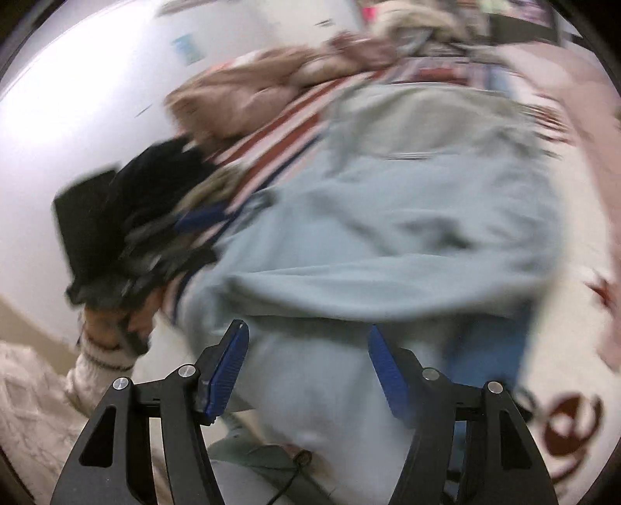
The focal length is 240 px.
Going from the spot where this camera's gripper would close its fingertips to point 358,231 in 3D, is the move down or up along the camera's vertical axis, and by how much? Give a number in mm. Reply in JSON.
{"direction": "up", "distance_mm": 67}

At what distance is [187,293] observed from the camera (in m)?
0.274

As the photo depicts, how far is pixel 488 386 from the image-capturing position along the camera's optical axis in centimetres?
5.6

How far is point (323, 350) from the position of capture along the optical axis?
16.0cm

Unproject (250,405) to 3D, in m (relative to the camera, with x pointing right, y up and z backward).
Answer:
(-0.048, -0.126, -0.184)

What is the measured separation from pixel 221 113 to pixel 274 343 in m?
0.668

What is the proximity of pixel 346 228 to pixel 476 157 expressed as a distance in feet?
0.612

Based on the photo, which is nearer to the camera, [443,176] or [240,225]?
[443,176]

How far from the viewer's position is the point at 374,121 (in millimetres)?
294

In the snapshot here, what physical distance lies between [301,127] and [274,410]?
1.773ft

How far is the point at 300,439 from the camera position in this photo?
5.65 inches

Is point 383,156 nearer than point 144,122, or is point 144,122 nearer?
point 383,156

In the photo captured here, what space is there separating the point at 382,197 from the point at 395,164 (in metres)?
0.074

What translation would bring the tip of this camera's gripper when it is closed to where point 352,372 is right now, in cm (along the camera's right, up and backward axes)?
(3.0, -3.2, -1.1)

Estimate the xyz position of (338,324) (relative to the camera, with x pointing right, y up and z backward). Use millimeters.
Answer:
(24, -43, -167)

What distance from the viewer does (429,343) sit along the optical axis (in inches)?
5.18

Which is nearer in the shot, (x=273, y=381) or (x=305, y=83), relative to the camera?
(x=273, y=381)

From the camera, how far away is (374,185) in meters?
0.253

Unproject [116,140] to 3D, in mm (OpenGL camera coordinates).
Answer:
(-1600, 1057, -1353)

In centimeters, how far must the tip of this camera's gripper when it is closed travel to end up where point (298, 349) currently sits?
5.1

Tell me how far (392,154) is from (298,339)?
0.847 ft

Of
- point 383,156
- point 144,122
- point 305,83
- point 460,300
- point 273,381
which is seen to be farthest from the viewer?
point 144,122

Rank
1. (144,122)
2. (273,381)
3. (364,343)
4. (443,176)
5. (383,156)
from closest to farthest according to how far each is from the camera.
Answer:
(364,343), (273,381), (443,176), (383,156), (144,122)

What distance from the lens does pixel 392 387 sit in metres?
0.077

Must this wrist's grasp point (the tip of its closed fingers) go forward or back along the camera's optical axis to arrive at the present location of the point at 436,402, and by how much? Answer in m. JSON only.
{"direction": "back", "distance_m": 0.073}

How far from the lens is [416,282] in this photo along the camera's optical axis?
14.9 cm

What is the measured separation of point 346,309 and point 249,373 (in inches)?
4.20
